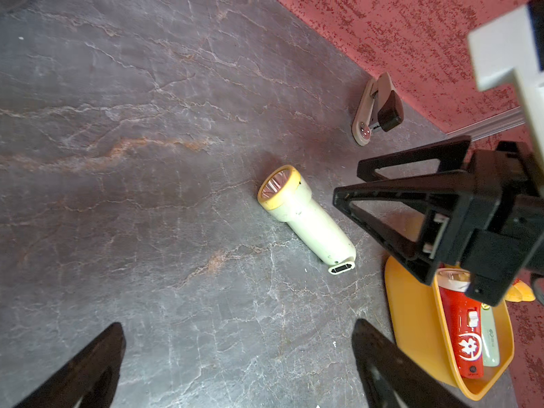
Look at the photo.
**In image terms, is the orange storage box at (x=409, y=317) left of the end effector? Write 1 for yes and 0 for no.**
0

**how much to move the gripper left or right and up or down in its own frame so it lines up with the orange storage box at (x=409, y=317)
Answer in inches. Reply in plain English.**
Aligning the claw with the orange storage box at (x=409, y=317) in the gripper's own frame takes 8.2 inches to the right and 6.1 inches down.

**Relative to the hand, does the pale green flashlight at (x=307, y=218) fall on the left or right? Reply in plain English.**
Relative to my fingers, the pale green flashlight at (x=307, y=218) is on my right.

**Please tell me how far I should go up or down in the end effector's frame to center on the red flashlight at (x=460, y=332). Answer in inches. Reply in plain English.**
The gripper's vertical error to the red flashlight at (x=460, y=332), expressed in its own frame, is 6.4 inches down.

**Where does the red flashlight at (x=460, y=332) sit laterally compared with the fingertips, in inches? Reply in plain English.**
The left-right offset of the red flashlight at (x=460, y=332) with respect to the end effector is 10.4 inches to the right.

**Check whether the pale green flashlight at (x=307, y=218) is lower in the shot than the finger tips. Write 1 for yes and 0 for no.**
0.

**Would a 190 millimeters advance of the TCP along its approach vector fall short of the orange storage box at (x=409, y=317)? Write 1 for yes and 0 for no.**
0

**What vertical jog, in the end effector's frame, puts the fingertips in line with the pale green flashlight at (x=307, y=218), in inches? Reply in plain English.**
For the arm to point straight at the pale green flashlight at (x=307, y=218), its up/down shift in the gripper's own frame is 0.9 inches down.

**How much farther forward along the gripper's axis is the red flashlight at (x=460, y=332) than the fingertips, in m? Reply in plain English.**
The red flashlight at (x=460, y=332) lies ahead of the gripper tips, along the gripper axis, by 0.114 meters.

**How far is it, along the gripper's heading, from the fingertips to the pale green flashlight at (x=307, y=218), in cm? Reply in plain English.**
The gripper's remaining advance to be level with the pale green flashlight at (x=307, y=218) is 12.3 centimeters.

